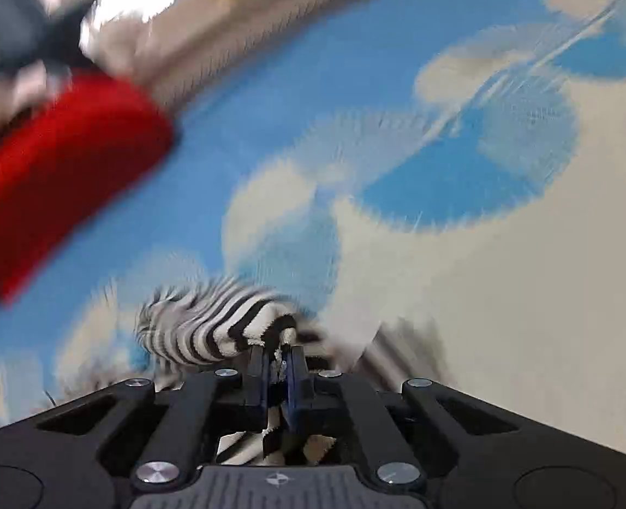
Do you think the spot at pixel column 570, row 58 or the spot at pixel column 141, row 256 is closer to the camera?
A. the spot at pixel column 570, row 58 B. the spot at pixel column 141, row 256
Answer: A
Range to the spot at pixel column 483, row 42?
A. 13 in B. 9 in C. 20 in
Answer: C
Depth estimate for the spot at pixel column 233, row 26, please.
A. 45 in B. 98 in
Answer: A
